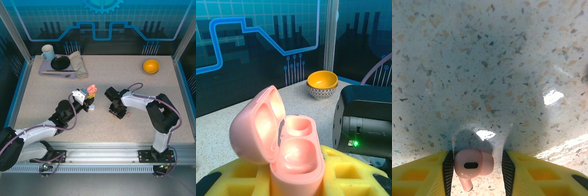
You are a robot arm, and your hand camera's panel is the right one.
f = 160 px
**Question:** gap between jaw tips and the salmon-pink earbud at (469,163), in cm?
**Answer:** 0.8

